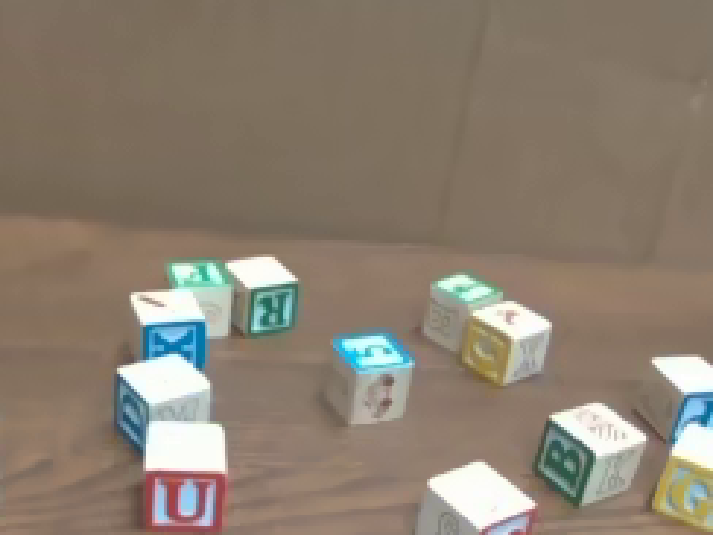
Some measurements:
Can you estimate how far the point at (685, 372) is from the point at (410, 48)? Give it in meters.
Approximately 0.260m.
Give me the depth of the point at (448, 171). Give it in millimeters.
Approximately 633mm.
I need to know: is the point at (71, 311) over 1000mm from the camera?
No.
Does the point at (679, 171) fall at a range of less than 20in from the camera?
No.
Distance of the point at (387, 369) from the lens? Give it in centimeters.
Approximately 42.8cm.
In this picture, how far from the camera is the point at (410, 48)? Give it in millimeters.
Approximately 598mm.
